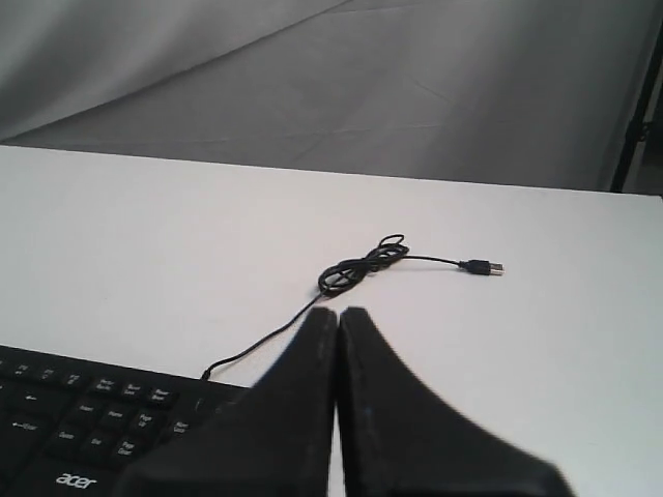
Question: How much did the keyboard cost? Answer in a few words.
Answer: Can't tell from the photo.

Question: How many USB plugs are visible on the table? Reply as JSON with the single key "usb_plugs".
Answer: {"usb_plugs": 1}

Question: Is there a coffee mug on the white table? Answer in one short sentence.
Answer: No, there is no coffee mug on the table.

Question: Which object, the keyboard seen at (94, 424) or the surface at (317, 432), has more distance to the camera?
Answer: the keyboard seen at (94, 424)

